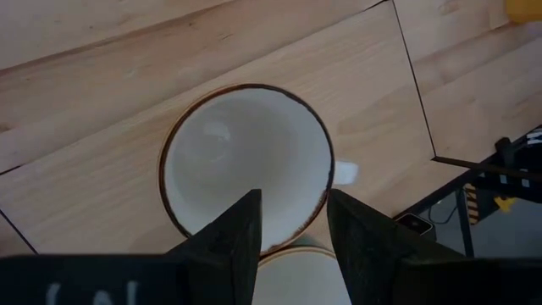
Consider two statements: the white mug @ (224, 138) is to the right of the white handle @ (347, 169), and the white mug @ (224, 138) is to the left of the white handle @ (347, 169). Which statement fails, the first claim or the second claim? The first claim.
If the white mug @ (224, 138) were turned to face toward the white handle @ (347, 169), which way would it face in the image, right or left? Right.
